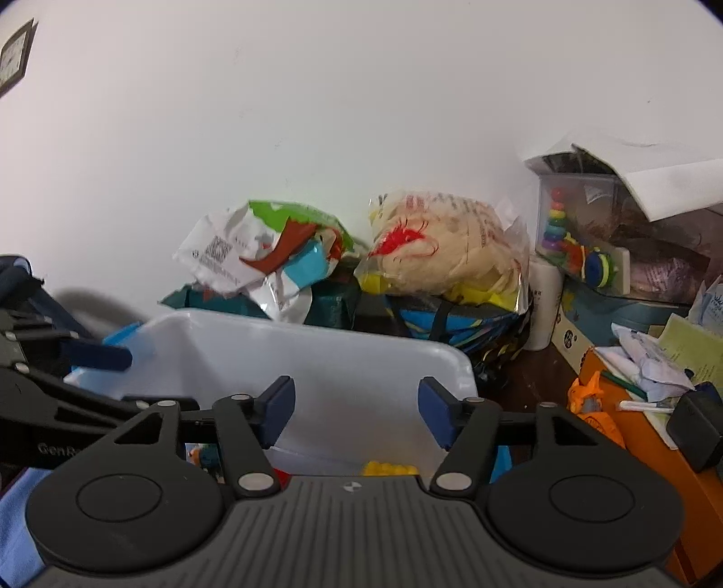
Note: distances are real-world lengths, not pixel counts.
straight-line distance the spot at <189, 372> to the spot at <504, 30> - 74.1 cm
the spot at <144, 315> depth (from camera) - 75.1 cm
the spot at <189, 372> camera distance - 28.9 cm
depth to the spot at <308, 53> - 50.3 cm
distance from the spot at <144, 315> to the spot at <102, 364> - 70.1 cm
